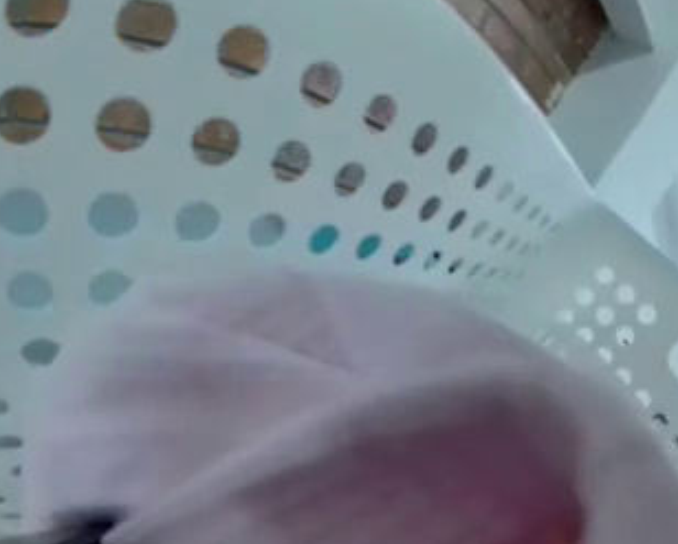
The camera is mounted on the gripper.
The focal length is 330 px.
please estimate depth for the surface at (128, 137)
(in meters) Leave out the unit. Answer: 0.408
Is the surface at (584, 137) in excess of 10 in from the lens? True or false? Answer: True.
